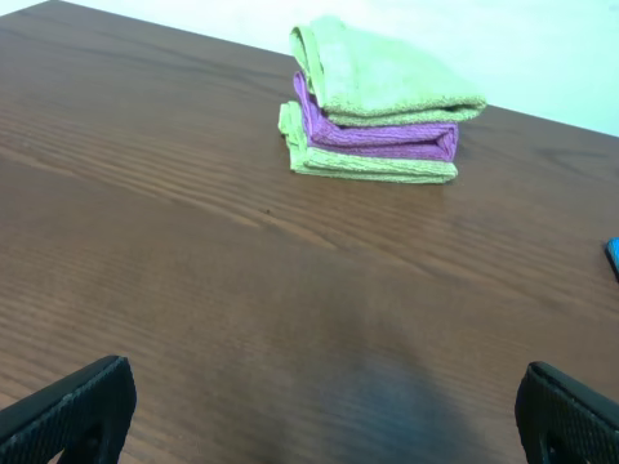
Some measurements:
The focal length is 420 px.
Query: Which is more close to camera, pixel (583, 215) or pixel (406, 34)?
Result: pixel (583, 215)
Query: Check which of pixel (119, 57) and pixel (246, 289) is farther from the camera.
Result: pixel (119, 57)
Query: What is the depth value of pixel (271, 70), in mm?
Result: 548 millimetres
Query: Based on this photo, what's the distance between pixel (119, 57) and pixel (246, 289), in mm?
Result: 395 millimetres
Query: Guess how far pixel (602, 23) is from the lens. Report lengths in mm.
Result: 485 millimetres
Query: What depth does the camera see pixel (435, 44) at, in mm?
Result: 545 millimetres
